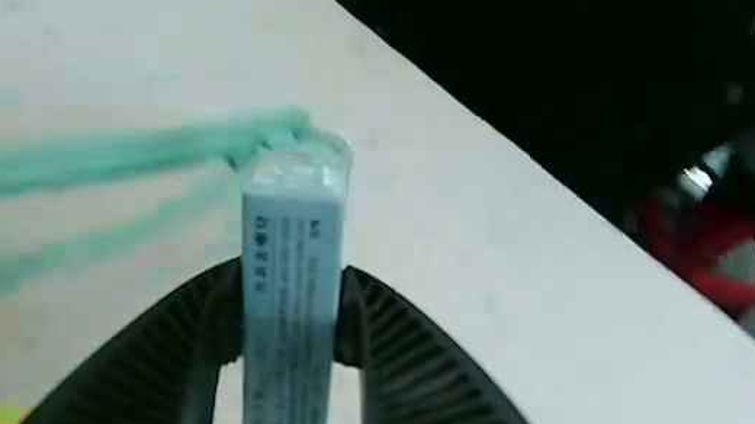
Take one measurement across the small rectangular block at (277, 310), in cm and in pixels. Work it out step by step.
Physical size ~ 1.8 cm
Edges: (242, 308), (335, 314)
Size in the image = sqrt((335 - 242)**2 + (314 - 308)**2) = 93 px
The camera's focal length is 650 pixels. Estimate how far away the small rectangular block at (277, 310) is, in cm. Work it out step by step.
Distance = focal length * physical size / size in the image = 650 * 1.8 / 93 = 12.6 cm
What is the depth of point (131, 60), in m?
0.453
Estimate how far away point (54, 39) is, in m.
0.441
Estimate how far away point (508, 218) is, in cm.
48.4
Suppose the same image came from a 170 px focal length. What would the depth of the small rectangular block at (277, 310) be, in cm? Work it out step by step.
Distance = focal length * physical size / size in the image = 170 * 1.8 / 93 = 3.3 cm
